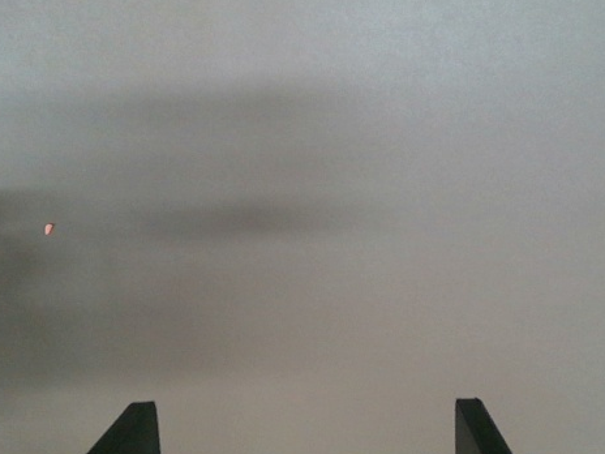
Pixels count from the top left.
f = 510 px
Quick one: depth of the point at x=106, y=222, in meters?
About 0.525 meters.

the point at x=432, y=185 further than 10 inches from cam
Yes.

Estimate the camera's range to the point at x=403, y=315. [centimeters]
About 53.4 centimeters.

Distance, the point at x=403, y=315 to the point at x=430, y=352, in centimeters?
About 5.7 centimeters.

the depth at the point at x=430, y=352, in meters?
About 0.546 meters.

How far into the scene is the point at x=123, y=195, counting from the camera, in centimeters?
About 51.4 centimeters.

